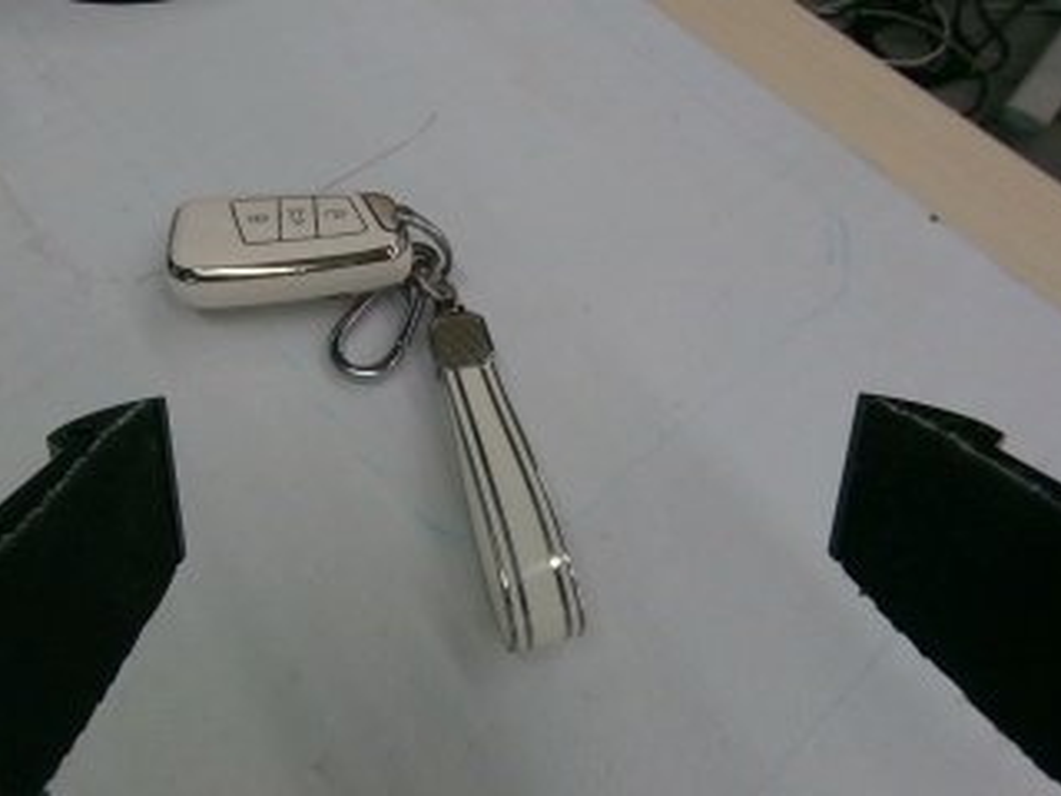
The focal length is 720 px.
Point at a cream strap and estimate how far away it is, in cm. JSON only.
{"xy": [512, 502], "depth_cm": 16.9}
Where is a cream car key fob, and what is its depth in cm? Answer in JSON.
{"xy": [286, 250], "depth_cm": 19.5}
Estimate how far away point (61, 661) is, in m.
0.068
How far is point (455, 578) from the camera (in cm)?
17.7
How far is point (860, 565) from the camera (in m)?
0.091
